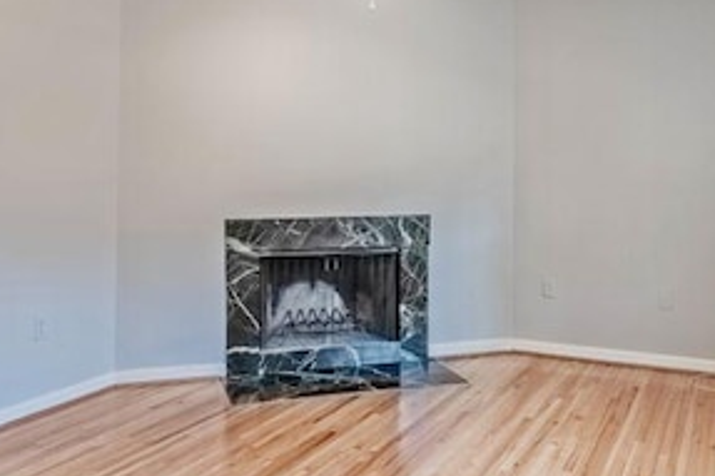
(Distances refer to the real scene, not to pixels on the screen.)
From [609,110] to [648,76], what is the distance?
0.32 meters

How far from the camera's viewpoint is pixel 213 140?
4333mm

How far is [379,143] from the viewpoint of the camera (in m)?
4.62

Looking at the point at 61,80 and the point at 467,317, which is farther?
the point at 467,317

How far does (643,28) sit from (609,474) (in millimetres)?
2733

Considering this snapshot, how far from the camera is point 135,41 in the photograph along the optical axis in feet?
13.7

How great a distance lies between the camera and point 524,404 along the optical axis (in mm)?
3974

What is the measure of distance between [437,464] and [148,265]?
2074 millimetres

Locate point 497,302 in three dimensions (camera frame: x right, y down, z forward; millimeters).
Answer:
(934, 412, 4949)

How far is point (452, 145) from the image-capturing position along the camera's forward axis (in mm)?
4752

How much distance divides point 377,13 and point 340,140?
849 mm

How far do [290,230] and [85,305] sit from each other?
1211 mm

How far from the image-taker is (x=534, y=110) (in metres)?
4.80

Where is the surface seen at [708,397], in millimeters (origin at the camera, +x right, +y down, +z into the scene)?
(1898, 840, 4052)

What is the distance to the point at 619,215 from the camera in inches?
182

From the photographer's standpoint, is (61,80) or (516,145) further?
(516,145)

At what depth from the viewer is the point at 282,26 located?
438 cm

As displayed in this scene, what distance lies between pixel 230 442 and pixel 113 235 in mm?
1468

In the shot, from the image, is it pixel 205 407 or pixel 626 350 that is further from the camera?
pixel 626 350

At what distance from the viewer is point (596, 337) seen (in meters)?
4.76

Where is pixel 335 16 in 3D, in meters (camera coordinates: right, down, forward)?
(-0.14, -1.40, 4.46)
